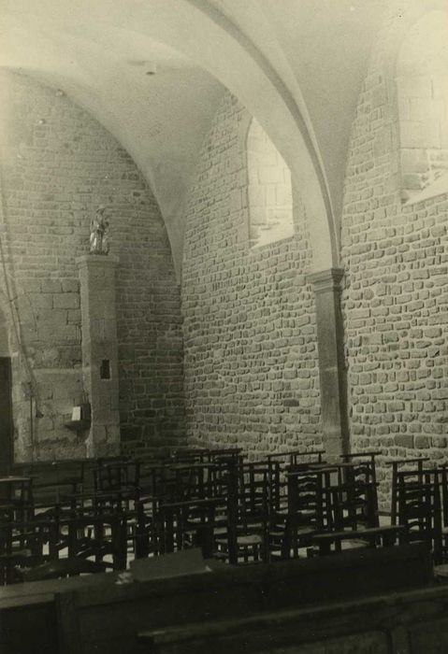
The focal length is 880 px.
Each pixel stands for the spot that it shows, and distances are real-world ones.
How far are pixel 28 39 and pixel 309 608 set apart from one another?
1049cm

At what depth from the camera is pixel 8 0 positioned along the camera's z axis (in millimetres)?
10258

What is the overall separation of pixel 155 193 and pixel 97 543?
10088mm

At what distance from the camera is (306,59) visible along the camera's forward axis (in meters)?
9.75

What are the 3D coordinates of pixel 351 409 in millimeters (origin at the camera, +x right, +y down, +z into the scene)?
(1483, 965, 10219)

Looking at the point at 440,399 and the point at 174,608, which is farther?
the point at 440,399

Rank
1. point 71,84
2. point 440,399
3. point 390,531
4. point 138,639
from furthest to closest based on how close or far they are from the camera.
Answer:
point 71,84 > point 440,399 > point 390,531 > point 138,639

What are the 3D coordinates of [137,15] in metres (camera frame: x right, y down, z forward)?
(-1.00, -3.63, 10.19)

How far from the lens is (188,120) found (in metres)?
13.2

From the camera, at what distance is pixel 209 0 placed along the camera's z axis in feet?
31.5

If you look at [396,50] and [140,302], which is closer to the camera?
[396,50]

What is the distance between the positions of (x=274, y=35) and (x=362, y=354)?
3681 millimetres

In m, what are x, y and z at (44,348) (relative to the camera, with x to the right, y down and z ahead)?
(-2.69, 0.31, 13.12)

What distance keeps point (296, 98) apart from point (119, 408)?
225 inches

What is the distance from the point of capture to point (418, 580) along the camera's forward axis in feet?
11.5

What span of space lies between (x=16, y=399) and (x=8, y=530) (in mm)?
8678

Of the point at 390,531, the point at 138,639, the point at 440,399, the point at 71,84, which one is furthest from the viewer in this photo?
the point at 71,84

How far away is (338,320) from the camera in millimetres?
10344

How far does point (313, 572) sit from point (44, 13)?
8997 millimetres

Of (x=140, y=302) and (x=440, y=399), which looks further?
(x=140, y=302)

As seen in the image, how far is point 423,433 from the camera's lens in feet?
29.8

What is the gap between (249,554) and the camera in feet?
20.4

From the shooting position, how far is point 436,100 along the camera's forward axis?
31.3 ft
